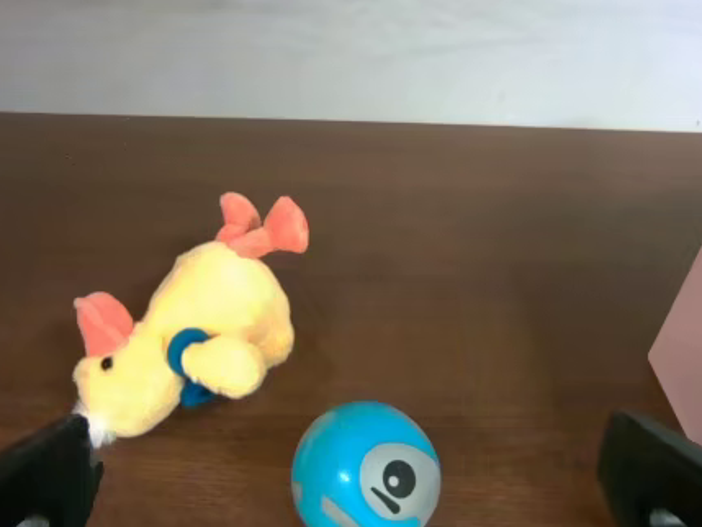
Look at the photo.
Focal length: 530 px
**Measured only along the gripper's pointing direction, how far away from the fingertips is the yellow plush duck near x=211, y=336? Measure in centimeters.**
The gripper's remaining advance to be level with the yellow plush duck near x=211, y=336 is 14.4 cm.

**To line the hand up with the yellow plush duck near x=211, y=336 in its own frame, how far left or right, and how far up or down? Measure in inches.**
To line the gripper up with the yellow plush duck near x=211, y=336 in its own frame, it should move 2.7 in left and 3.1 in down.

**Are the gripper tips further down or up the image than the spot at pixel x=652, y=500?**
In the image, the gripper tips appear further up.

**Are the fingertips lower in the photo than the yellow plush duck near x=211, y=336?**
Yes.

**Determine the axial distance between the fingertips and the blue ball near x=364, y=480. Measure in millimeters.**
Along the tool axis, the blue ball near x=364, y=480 sits beyond the tool tip by 61 mm.

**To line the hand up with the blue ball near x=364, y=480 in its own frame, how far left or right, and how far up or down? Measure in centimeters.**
The in-plane displacement from the gripper axis to the blue ball near x=364, y=480 amounts to 0.4 cm right and 8.1 cm down.

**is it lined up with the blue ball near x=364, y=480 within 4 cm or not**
no

